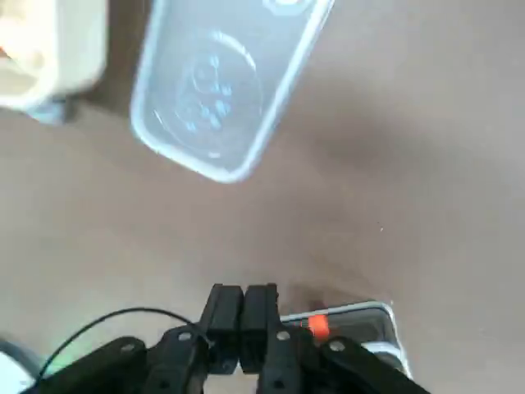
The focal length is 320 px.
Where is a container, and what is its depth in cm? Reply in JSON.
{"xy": [223, 61], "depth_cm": 23.7}
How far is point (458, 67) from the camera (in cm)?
21.2
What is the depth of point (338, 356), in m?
0.091
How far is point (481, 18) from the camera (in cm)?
19.8
